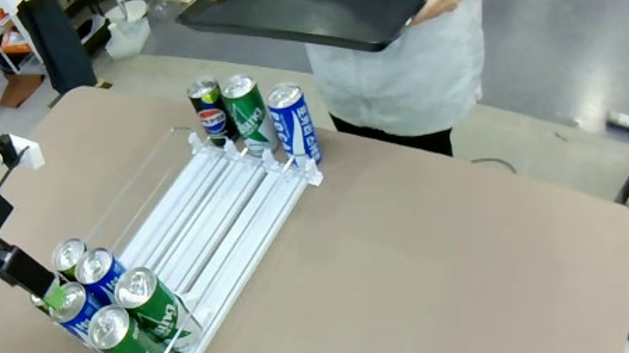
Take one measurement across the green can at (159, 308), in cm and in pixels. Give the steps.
Physical size ≈ 5.0 cm
Edges: (143, 325), (174, 295)
Size in pixels = √((174 - 143)² + (325 - 295)²) = 43 px
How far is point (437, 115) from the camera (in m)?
0.928
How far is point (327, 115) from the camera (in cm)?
212.9
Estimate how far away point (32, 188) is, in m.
0.952
